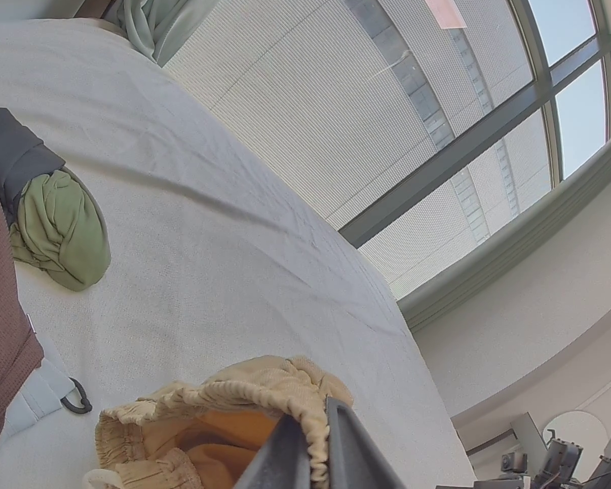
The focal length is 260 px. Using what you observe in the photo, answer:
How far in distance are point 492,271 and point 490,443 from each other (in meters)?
1.456

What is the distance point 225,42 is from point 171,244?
0.998 metres

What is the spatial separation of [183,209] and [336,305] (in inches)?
18.37

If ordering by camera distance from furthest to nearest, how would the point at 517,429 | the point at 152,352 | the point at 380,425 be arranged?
1. the point at 517,429
2. the point at 380,425
3. the point at 152,352

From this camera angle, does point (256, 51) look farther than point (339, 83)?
No

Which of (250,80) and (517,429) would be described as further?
(517,429)

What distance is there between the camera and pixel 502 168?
1395mm

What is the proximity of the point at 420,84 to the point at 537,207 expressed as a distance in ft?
4.061

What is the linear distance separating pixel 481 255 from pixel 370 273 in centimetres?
90.8

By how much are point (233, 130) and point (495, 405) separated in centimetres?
262.6

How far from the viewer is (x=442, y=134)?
134.0 cm

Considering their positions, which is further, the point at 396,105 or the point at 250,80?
the point at 396,105

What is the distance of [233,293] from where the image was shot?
0.407 m

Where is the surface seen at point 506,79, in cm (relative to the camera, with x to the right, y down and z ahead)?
(117.0, -99.5, 115.5)

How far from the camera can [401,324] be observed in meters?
1.239

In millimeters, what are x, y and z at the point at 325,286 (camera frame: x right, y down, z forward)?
(57, 120, 740)

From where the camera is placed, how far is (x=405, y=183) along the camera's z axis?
145.9 centimetres

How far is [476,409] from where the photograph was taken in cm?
151.5

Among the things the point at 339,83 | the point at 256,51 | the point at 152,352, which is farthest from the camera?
the point at 339,83

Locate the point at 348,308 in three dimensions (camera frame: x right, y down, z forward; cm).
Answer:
(13.1, 19.4, 77.5)

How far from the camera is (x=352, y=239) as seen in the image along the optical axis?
1524mm

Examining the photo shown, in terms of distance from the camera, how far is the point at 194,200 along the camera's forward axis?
479 mm

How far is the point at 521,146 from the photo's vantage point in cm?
132.5
